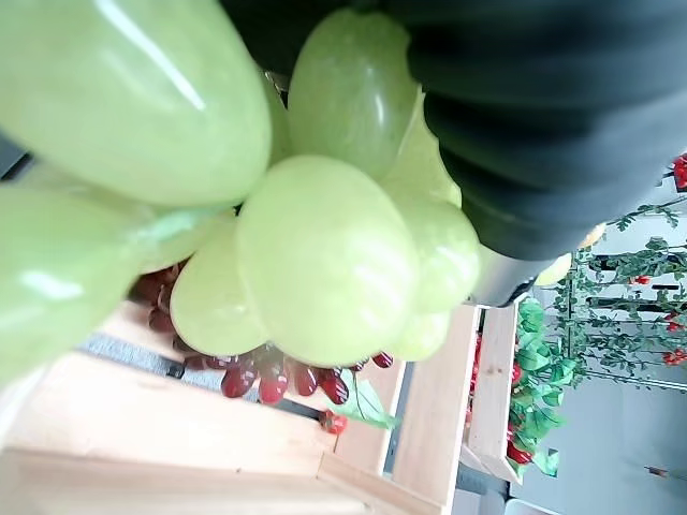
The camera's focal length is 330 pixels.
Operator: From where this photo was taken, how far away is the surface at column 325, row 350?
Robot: about 6.5 centimeters
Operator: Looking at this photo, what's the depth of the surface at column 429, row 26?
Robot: about 5.5 centimeters
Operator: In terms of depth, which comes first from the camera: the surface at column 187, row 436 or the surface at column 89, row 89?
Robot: the surface at column 89, row 89
